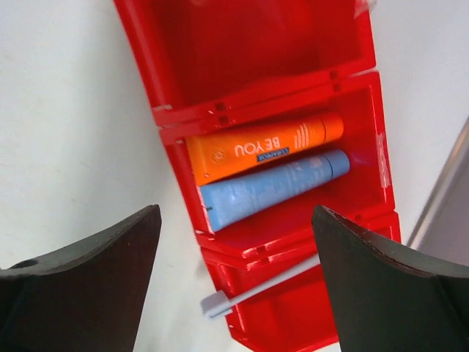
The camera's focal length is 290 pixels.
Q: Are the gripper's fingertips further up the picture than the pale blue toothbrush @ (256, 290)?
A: Yep.
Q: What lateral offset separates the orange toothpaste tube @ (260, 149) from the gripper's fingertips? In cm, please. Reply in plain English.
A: Measured left/right from the fingertips, the orange toothpaste tube @ (260, 149) sits 2 centimetres to the right.
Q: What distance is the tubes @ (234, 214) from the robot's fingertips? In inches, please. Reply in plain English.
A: The gap from the gripper tips to the tubes @ (234, 214) is around 5 inches.
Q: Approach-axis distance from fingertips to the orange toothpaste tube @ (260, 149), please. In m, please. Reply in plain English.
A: In the gripper's forward direction, the gap from the tips to the orange toothpaste tube @ (260, 149) measures 0.10 metres.
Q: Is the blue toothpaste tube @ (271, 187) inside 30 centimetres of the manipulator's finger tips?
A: yep
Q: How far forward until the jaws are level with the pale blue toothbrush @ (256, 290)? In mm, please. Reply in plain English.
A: The fingertips would draw even with the pale blue toothbrush @ (256, 290) after a forward move of 13 millimetres.
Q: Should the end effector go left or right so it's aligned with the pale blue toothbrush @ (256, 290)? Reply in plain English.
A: Relative to the end effector, the pale blue toothbrush @ (256, 290) falls on the right.
